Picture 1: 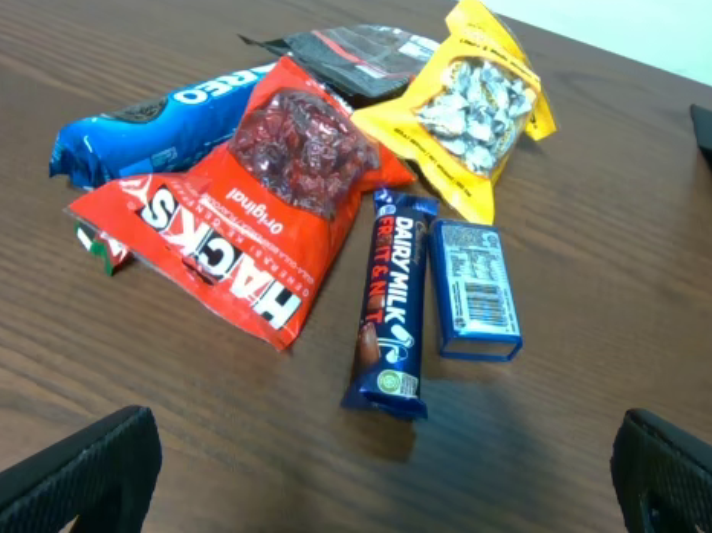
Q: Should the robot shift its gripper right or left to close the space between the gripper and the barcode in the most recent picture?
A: right
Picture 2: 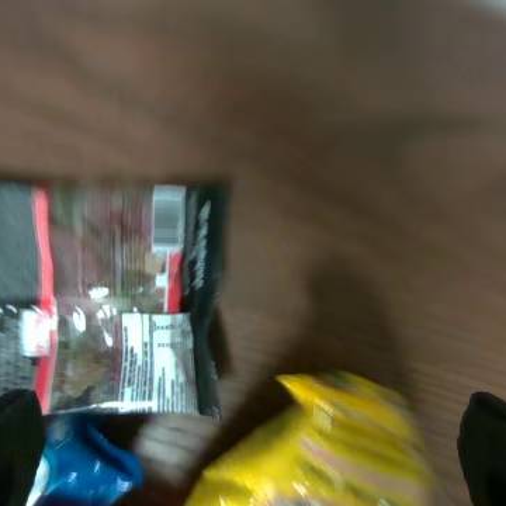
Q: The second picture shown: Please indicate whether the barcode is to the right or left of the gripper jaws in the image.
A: left
